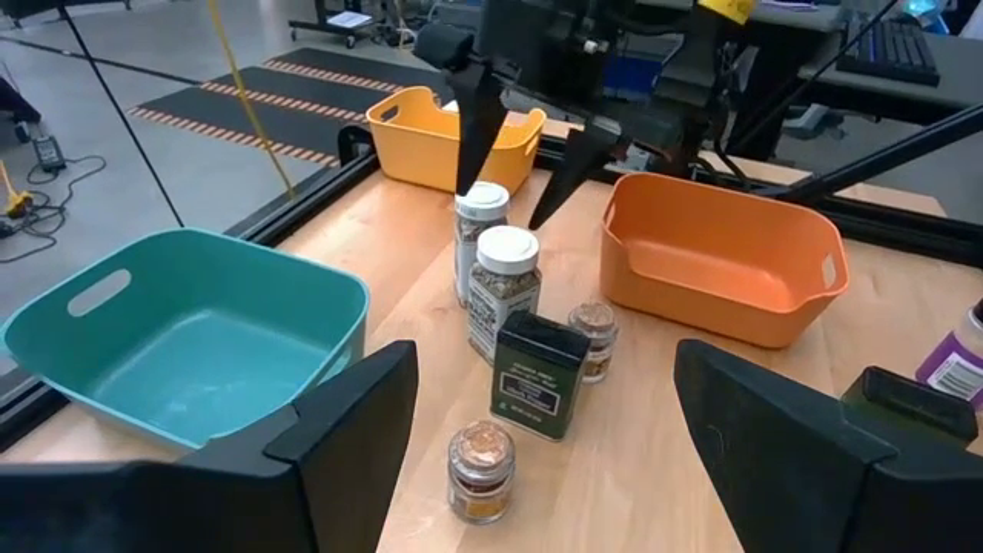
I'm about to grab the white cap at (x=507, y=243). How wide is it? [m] around 0.044m
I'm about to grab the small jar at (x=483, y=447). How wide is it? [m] around 0.037m
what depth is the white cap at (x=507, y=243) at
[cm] around 37.3cm
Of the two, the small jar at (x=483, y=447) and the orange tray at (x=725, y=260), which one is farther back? the orange tray
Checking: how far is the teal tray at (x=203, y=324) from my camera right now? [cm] around 41.8cm
